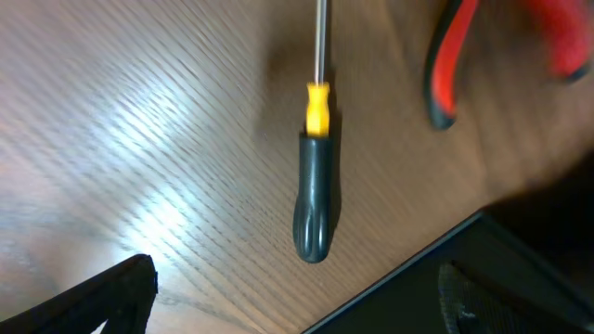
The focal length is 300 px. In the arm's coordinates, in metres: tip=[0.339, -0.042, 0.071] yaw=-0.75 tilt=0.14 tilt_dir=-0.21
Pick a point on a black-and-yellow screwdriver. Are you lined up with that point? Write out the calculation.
Black-and-yellow screwdriver: at (312, 205)
Spot straight below the gripper: (281, 175)
Offset right in the image ~ 0.015 m
Offset up in the image ~ -0.010 m
Image right, in the arm's axes = (cos(yaw), sin(yaw)) = (cos(-0.75), sin(-0.75)) = (0.732, -0.682)
Image up, in the arm's axes = (-sin(yaw), cos(yaw)) = (0.682, 0.732)
Move = offset right * image right + offset up * image up = 0.015 * (0.732, -0.682) + (-0.010) * (0.682, 0.732) = (0.004, -0.018) m
New position = tip + move = (0.339, -0.042) + (0.004, -0.018) = (0.343, -0.060) m
Length of the move = sqrt(0.004**2 + (-0.018)**2) = 0.018 m
Lined up (within 0.02 m)? 0.018 < 0.02, so yes
